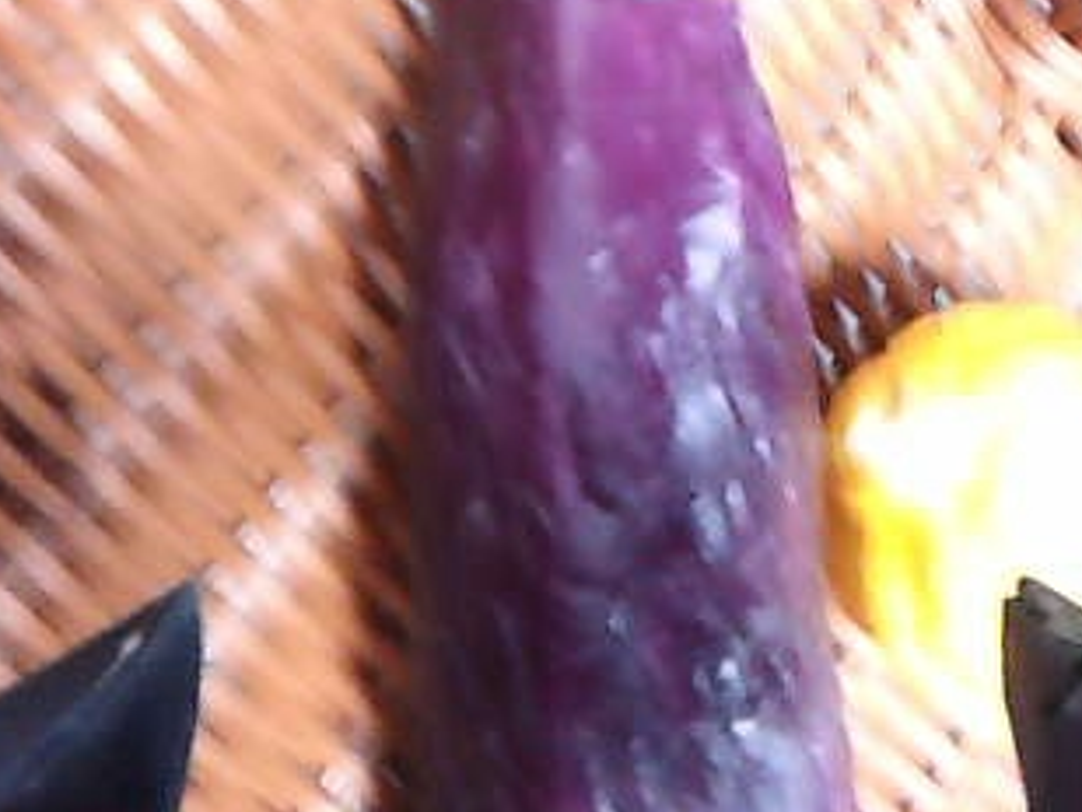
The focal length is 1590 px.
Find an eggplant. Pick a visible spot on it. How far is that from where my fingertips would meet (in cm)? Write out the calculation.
Where the fingertips would meet: pixel (603, 635), depth ≈ 13.3 cm
Eggplant: pixel (632, 523), depth ≈ 11.4 cm
Ahead = object depth − fingertip depth = 11.4 − 13.3 = -1.9 cm
Right of the fingertips ≈ 0.2 cm
Down from the fingertips ≈ -1.2 cm
Distance = √(ahead² + right² + down²) = √((-1.9)² + 0.2² + (-1.2)²) = 2.3 cm
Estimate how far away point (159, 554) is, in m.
0.138
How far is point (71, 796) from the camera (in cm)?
8.6
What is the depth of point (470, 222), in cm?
12.1
